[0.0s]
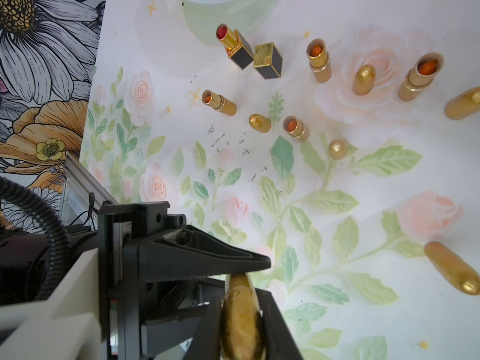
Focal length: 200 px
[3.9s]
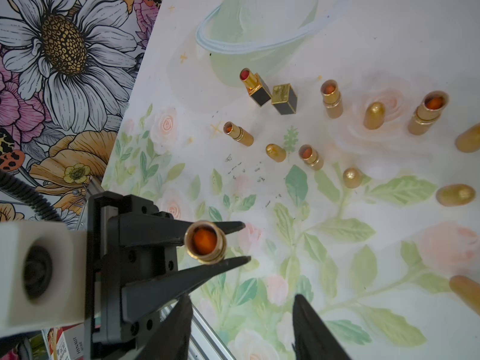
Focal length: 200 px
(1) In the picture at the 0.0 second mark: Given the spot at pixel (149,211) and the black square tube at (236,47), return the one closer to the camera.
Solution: The spot at pixel (149,211)
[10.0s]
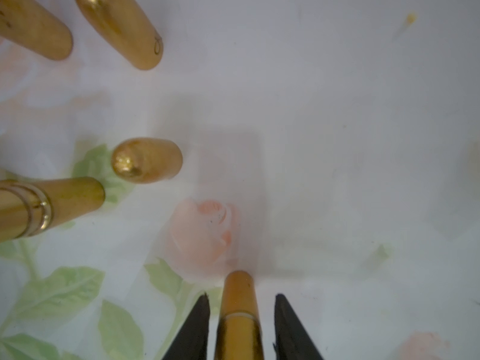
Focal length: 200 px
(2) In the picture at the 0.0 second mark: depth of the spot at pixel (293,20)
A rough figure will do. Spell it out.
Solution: Twenty-six centimetres
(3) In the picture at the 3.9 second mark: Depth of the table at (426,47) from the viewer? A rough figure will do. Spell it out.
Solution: Twenty-two centimetres
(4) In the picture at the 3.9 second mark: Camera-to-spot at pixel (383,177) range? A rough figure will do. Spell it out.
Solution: Twenty-three centimetres
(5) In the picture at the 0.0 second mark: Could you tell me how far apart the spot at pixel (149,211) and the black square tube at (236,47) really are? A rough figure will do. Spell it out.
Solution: Twenty-one centimetres
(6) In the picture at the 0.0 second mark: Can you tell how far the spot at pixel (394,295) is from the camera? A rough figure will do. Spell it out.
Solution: Twenty-two centimetres
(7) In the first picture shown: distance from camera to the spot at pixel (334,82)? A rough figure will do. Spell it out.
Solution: Twenty-four centimetres
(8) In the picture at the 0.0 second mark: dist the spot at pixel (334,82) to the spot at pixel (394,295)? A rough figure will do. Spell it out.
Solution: Twenty-four centimetres
